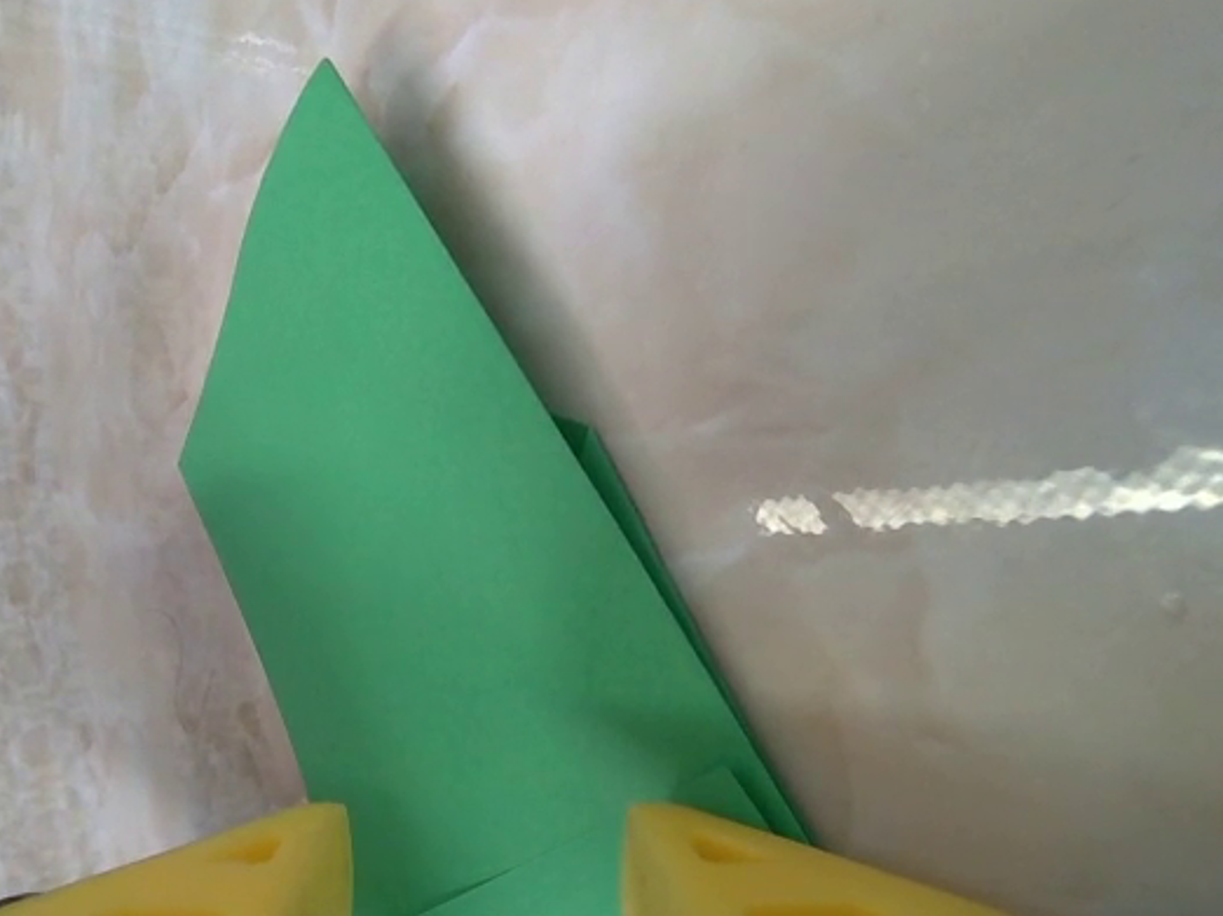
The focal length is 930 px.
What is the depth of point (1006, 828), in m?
0.071
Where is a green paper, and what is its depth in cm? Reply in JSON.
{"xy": [488, 675], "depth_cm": 11.4}
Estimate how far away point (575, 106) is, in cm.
9.9
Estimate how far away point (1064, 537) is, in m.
0.066
